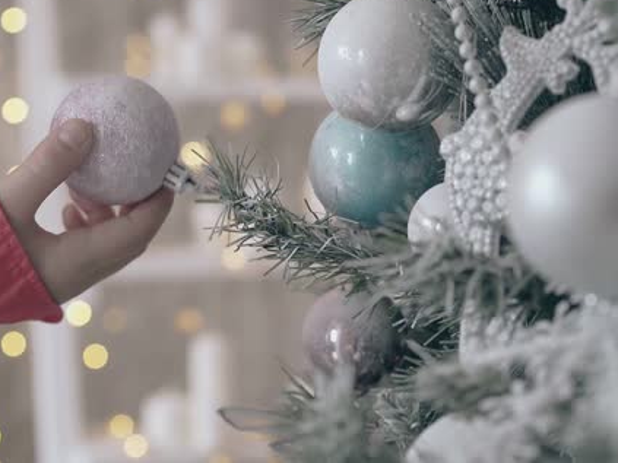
(1) Measure the width of the white candle at (208, 390) from the image. Use cm. A rough figure will do. Don't use digits.
Solution: Five centimetres
(2) Before I do anything, I need to know how wide the teal bauble at (371, 168) is. Use cm. A rough figure will do. Don't use digits.
Solution: Seven centimetres
(3) I'd like to know the width of the pink ornament at (121, 139). Use cm. A rough figure will do. Don't use digits.
Solution: Six centimetres
(4) Seen from the camera, which is farther off, the teal bauble at (371, 168) or the white candle at (208, 390)?
Solution: The white candle
